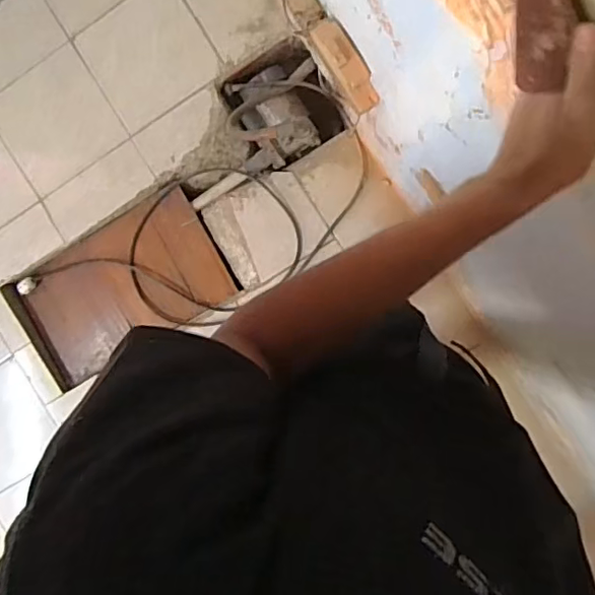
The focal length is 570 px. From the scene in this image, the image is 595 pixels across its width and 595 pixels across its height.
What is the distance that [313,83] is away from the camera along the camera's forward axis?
138.9 centimetres

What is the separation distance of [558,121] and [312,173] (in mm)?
1050

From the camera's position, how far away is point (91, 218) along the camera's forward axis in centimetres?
143.5

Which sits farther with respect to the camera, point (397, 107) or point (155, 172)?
point (155, 172)

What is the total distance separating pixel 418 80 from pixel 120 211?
0.923 meters

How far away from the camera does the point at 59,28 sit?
1358 millimetres

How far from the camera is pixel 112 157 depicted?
55.80 inches

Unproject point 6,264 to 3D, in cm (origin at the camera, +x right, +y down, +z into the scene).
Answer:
(-76.9, -8.8, 144.0)

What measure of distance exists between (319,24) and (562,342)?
2.170ft

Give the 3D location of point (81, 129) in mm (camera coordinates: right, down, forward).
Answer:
(-562, -440, 1411)

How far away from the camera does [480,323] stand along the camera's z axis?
4.640 ft

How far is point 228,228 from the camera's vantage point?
1418 millimetres

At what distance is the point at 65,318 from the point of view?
4.844 ft

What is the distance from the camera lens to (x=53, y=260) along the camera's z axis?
1455 mm

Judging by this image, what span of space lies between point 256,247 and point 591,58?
1111 mm

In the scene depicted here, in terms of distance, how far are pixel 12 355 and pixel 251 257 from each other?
70.2cm

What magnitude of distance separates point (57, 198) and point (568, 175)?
1333mm

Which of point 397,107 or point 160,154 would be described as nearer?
point 397,107

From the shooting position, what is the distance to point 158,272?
144.6 centimetres

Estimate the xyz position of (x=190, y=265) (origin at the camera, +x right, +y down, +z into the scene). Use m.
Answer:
(-0.275, -0.085, 1.438)

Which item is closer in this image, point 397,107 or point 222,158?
point 397,107
